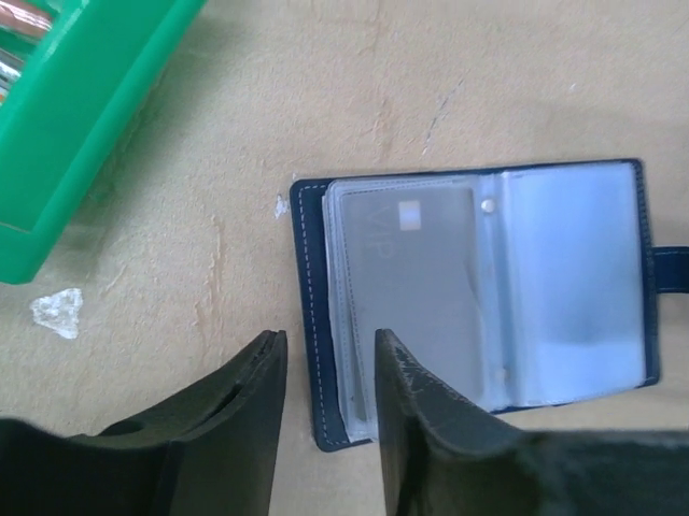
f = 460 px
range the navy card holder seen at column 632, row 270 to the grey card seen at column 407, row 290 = 10.0 centimetres
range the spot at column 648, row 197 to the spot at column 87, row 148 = 22.8 centimetres
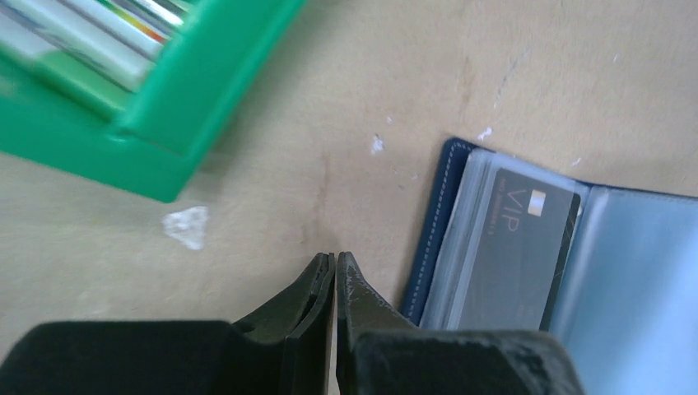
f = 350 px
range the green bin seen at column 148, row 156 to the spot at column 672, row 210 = 20.4 centimetres
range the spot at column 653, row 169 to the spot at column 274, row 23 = 21.3 centimetres
